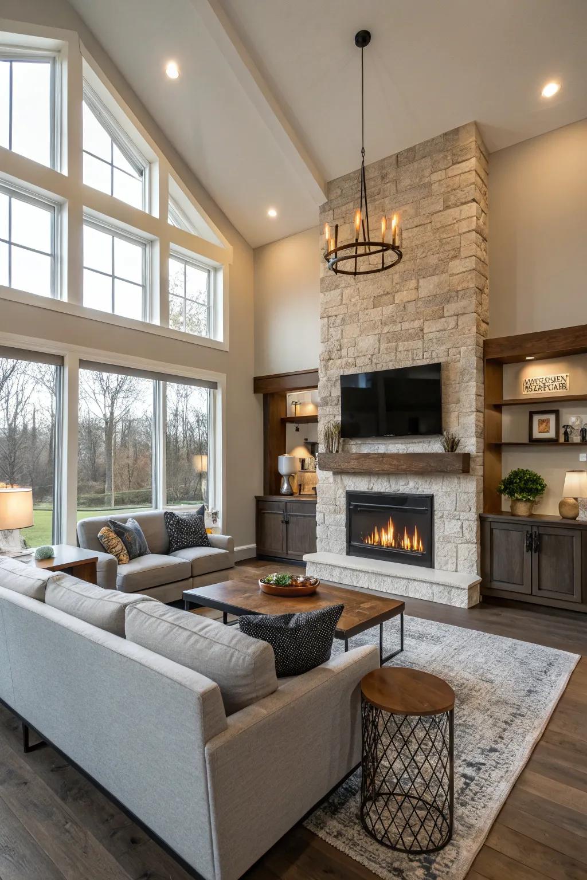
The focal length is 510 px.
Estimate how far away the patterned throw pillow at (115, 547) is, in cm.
448.4
